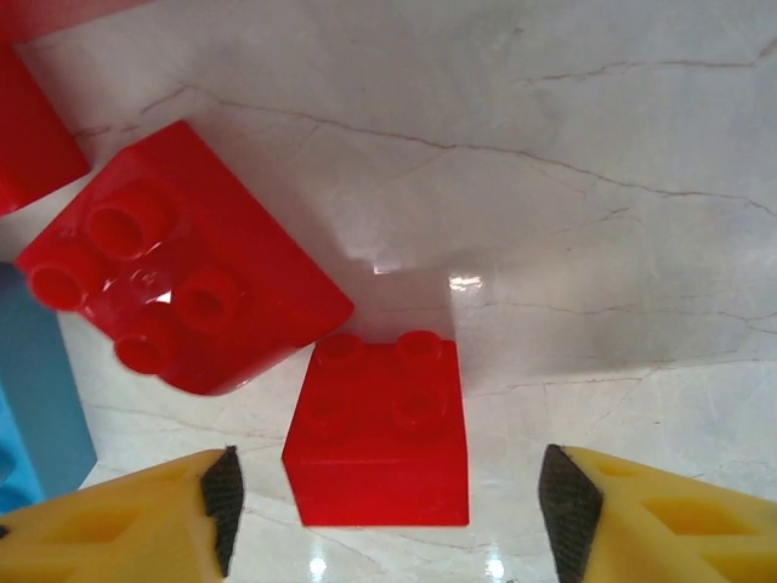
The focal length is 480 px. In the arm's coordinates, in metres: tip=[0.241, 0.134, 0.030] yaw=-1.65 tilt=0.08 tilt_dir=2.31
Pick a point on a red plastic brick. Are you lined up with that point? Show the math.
Red plastic brick: pixel (165, 254)
Where the gripper would land: (390, 473)
Offset right in the image ≈ -0.036 m
Offset up in the image ≈ 0.044 m
Image right, in the arm's axes = (cos(yaw), sin(yaw)) = (cos(-1.65), sin(-1.65)) = (-0.079, -0.997)
Image up, in the arm's axes = (-sin(yaw), cos(yaw)) = (0.997, -0.079)
Move = offset right × image right + offset up × image up = -0.036 × (-0.079, -0.997) + 0.044 × (0.997, -0.079) = (0.047, 0.032) m
New position = tip + move = (0.241, 0.134) + (0.047, 0.032) = (0.288, 0.166) m
Length of the move = √(0.047² + 0.032²) = 0.057 m
Lined up (within 0.02 m)? 0.057 ≥ 0.02, so no
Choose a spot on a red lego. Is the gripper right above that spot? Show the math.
Red lego: pixel (41, 158)
Where the gripper would land: (390, 473)
Offset right in the image ≈ -0.058 m
Offset up in the image ≈ 0.058 m
Image right, in the arm's axes = (cos(yaw), sin(yaw)) = (cos(-1.65), sin(-1.65)) = (-0.079, -0.997)
Image up, in the arm's axes = (-sin(yaw), cos(yaw)) = (0.997, -0.079)
Move = offset right × image right + offset up × image up = -0.058 × (-0.079, -0.997) + 0.058 × (0.997, -0.079) = (0.062, 0.053) m
New position = tip + move = (0.241, 0.134) + (0.062, 0.053) = (0.303, 0.187) m
Length of the move = √(0.062² + 0.053²) = 0.082 m
Lined up (within 0.02 m)? 0.082 ≥ 0.02, so no
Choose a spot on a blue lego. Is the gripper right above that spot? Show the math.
Blue lego: pixel (46, 450)
Where the gripper would land: (390, 473)
Offset right in the image ≈ -0.081 m
Offset up in the image ≈ -0.008 m, after correcting for the viewing angle (in raw pixels, the point is above the landing spot)
Image right, in the arm's axes = (cos(yaw), sin(yaw)) = (cos(-1.65), sin(-1.65)) = (-0.079, -0.997)
Image up, in the arm's axes = (-sin(yaw), cos(yaw)) = (0.997, -0.079)
Move = offset right × image right + offset up × image up = -0.081 × (-0.079, -0.997) + (-0.008) × (0.997, -0.079) = (-0.002, 0.081) m
New position = tip + move = (0.241, 0.134) + (-0.002, 0.081) = (0.239, 0.215) m
Length of the move = √((-0.002)² + 0.081²) = 0.081 m
Lined up (within 0.02 m)? 0.081 ≥ 0.02, so no
